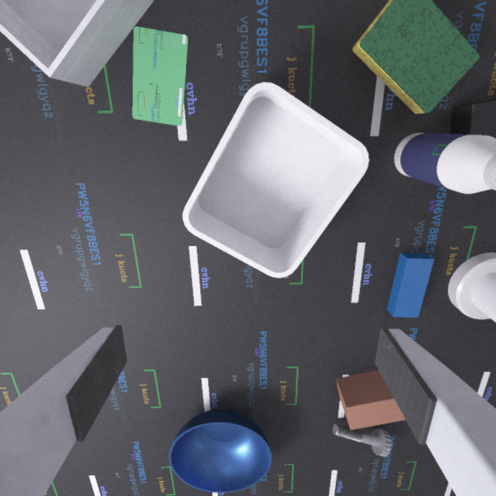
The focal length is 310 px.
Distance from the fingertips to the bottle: 10 in.
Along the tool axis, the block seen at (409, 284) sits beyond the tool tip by 11 in.
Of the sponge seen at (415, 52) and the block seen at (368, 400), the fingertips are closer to the sponge.
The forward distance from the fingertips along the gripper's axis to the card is 11 in.
